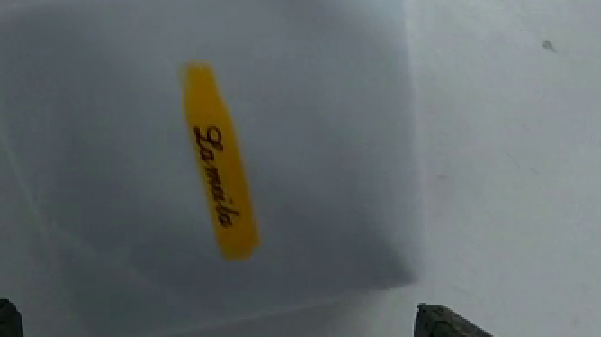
Fingertips: closer than 54 millimetres to the yellow label? (Y/N)
=> Y
